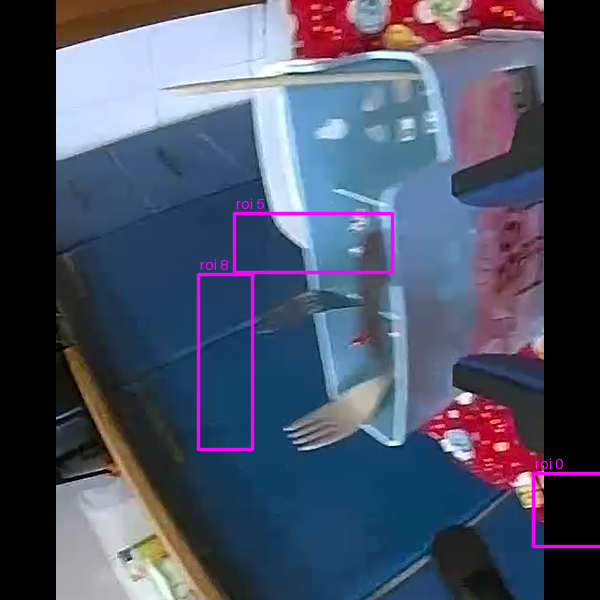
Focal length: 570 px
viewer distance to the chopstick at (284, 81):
23.4 centimeters
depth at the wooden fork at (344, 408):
32.3 centimeters
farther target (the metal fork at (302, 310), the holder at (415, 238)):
The metal fork
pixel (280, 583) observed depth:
62.2 centimeters
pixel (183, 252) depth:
107.5 centimeters
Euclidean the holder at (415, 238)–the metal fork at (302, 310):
7.5 centimeters
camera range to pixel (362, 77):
24.5 centimeters
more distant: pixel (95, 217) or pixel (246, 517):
Pixel (95, 217)
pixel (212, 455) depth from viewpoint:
75.4 centimeters
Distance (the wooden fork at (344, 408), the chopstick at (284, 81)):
18.4 centimeters
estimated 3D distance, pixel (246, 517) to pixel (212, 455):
10.6 centimeters
